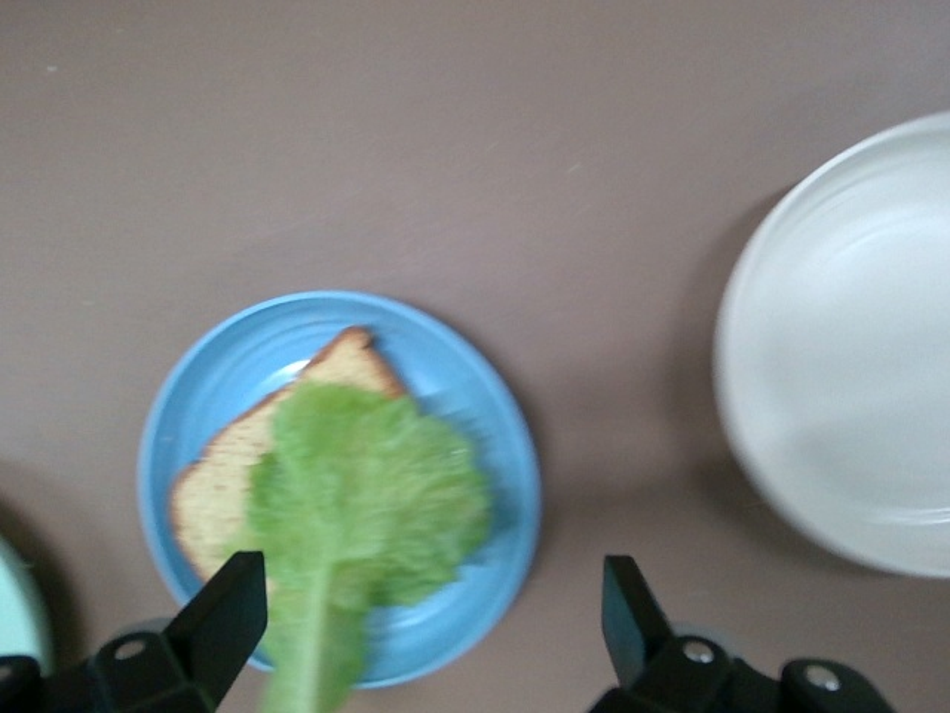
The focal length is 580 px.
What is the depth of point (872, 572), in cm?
26.7
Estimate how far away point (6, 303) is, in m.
0.326
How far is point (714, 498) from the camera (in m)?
0.275
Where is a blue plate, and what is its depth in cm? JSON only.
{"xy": [259, 348], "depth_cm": 28.5}
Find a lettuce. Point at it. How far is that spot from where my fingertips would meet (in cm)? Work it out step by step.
Where the fingertips would meet: at (440, 568), depth ≈ 16.4 cm
Lettuce: at (367, 501), depth ≈ 25.4 cm
Forward = object depth - fingertip depth = 25.4 - 16.4 = 9.0 cm
Right of the fingertips ≈ -3.8 cm
Down from the fingertips ≈ 0.3 cm
Total distance = √(forward² + right² + down²) = √(9.0² + (-3.8)² + 0.3²) = 9.8 cm
